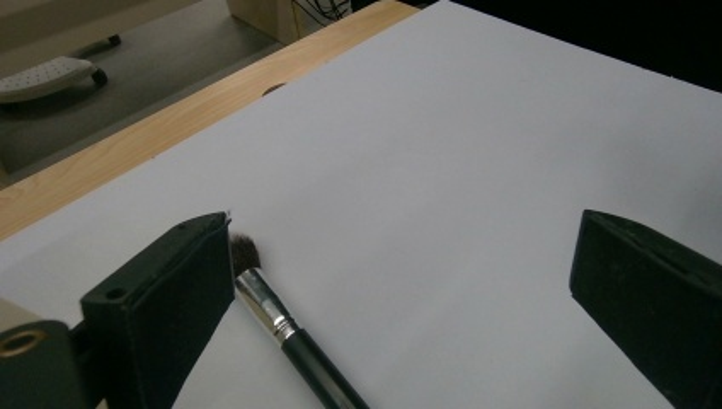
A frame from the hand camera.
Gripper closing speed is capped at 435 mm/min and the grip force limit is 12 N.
Order the point at <549, 86> and the makeup brush near <283, 329> by distance to the camera: which is closest?
makeup brush near <283, 329>
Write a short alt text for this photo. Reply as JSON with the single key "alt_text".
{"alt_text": "A brush with a dark handle and silver collar lying on a white surface between two dark gripper fingers"}
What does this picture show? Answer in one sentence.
A dark-handled brush with a silver collar and dark bristles lies on a white surface, with two dark gripper fingers on either side of the view and a wooden edge and floor behind.
how far is it the makeup brush near <283, 329> to the point at <114, 121>
Give it in centimeters. Just the number.
150.9
When you look at this photo, can you tell me which of the two, the point at <104, 174> or the point at <181, 225>, is positioned farther away from the camera that took it?
point at <104, 174>
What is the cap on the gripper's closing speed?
The closing speed is capped at 435 mm/min.
Can you tell me which is farther away, the point at <80, 92> or the point at <249, 79>?
point at <80, 92>
